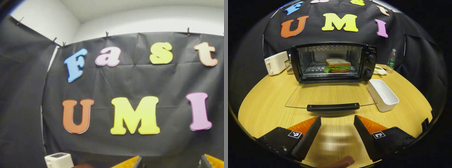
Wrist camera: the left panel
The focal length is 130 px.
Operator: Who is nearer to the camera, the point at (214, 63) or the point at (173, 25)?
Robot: point at (214, 63)
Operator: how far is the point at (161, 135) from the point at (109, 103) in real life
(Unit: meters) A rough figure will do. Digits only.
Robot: 0.46
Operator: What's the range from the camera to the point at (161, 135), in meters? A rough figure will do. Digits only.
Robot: 0.78
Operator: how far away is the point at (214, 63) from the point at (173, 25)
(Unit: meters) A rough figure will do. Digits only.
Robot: 0.71
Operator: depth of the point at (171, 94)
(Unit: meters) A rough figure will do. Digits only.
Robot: 0.88
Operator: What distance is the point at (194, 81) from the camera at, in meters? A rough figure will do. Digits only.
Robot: 0.85
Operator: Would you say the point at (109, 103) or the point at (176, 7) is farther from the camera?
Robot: point at (176, 7)
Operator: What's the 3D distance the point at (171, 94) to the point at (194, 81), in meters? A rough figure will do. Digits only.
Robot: 0.21
